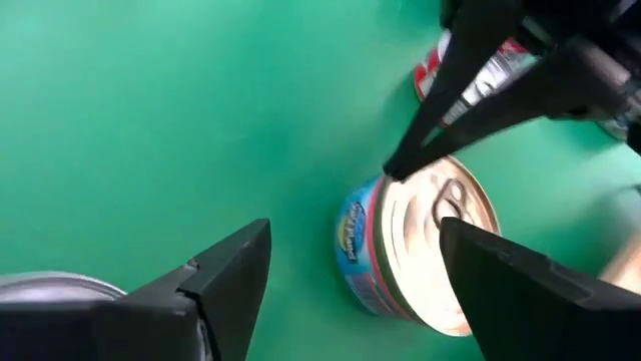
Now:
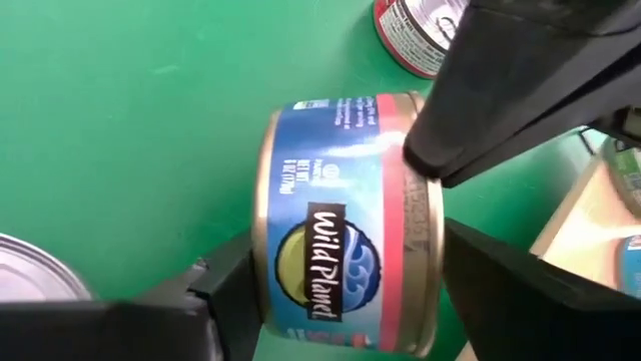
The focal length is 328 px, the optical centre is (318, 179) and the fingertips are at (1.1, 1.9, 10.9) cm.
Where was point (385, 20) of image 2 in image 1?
[424, 86]
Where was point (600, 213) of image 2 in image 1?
out of view
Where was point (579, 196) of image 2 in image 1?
[633, 252]
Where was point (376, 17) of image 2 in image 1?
[416, 83]
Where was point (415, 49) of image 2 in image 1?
[452, 111]
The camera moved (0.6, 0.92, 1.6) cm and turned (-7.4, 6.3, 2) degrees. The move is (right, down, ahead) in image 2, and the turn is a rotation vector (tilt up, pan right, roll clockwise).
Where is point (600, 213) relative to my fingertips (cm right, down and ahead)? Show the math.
Match in image 1: out of view, so can't triangulate
Estimated depth ≈ 23.2 cm
Right of the camera ≈ 20.2 cm
Down from the camera ≈ 2.4 cm
From the fingertips = (right, down, depth) − fingertips = (20.2, 2.4, 23.2) − (1.1, 1.9, 10.9) = (19.1, 0.5, 12.3) cm
Between the fingers? no
